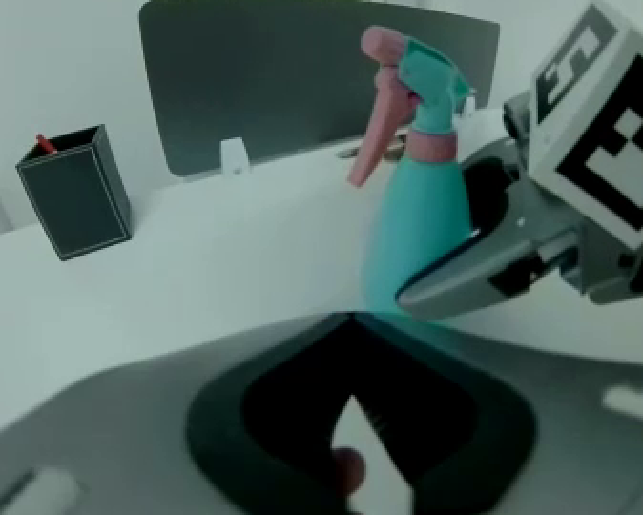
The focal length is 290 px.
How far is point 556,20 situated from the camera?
0.419 meters

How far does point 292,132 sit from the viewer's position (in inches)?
16.59

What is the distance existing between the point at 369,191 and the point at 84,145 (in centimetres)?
33.0

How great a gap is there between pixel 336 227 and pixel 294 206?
66mm

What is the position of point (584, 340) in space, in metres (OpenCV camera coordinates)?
(0.216, 0.086, 0.197)

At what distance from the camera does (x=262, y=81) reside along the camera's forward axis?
1.119ft

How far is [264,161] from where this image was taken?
434 mm

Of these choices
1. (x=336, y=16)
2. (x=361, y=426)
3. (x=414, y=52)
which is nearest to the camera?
(x=414, y=52)

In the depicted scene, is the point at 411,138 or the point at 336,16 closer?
the point at 411,138

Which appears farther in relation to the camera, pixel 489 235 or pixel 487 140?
pixel 487 140

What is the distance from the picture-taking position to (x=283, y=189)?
379 millimetres

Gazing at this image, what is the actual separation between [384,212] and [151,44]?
1.075 ft

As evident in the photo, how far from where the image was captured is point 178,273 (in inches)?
10.74

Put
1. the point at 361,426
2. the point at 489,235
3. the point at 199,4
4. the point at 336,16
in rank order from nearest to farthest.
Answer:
the point at 489,235
the point at 361,426
the point at 199,4
the point at 336,16

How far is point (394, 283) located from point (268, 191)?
247 mm

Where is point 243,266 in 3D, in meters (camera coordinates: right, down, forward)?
(-0.075, 0.010, 0.281)

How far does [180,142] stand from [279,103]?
0.152 m

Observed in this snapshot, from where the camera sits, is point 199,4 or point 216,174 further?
point 216,174

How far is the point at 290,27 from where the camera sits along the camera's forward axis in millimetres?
307

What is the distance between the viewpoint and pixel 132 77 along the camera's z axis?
0.426 metres

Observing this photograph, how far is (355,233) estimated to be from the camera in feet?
1.023

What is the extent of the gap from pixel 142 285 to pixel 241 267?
9.7 cm

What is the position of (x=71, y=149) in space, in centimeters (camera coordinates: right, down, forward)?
(-24.1, -8.4, 21.4)
